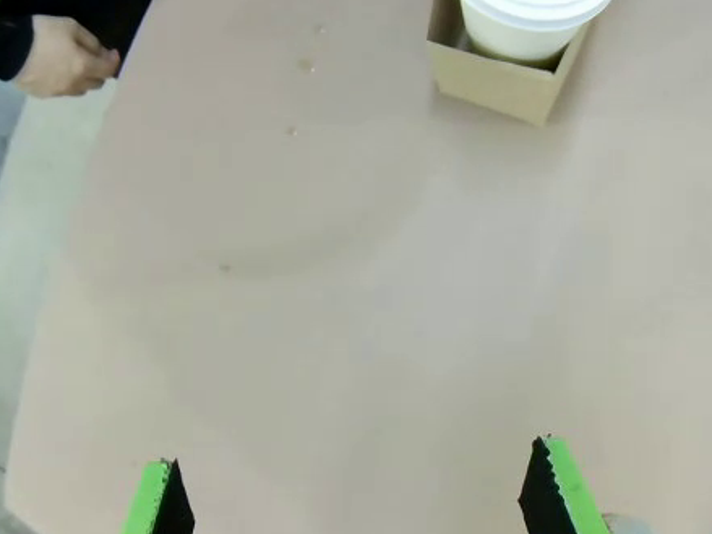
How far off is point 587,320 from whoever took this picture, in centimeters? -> 39.3 cm.
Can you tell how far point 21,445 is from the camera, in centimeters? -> 50.1 cm.
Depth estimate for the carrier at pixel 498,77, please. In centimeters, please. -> 35.6 cm.
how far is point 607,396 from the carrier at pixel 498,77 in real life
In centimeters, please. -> 23.0 cm.
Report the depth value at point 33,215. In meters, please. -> 1.577 m.
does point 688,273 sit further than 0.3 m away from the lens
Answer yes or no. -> Yes.
